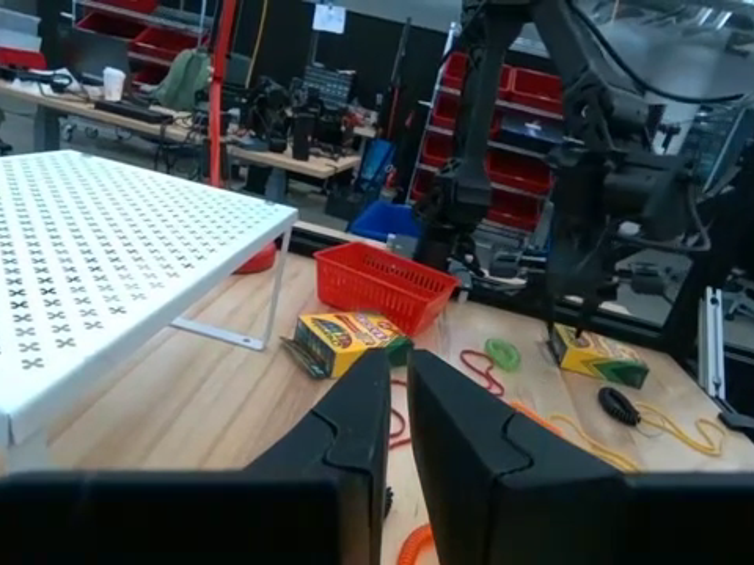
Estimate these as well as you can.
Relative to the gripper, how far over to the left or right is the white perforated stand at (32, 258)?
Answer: left: 164 millimetres
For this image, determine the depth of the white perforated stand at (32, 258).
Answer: 242 millimetres
